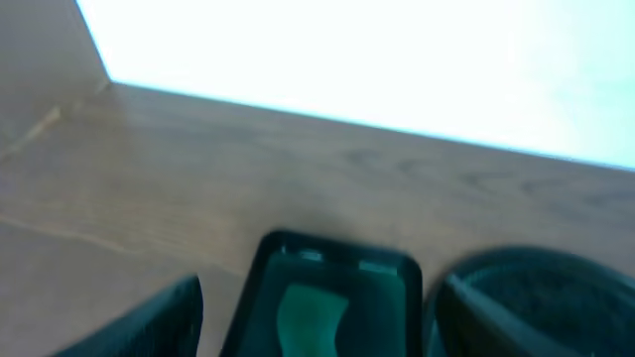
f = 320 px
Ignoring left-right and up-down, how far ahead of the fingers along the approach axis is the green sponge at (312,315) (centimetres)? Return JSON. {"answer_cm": 16.7}
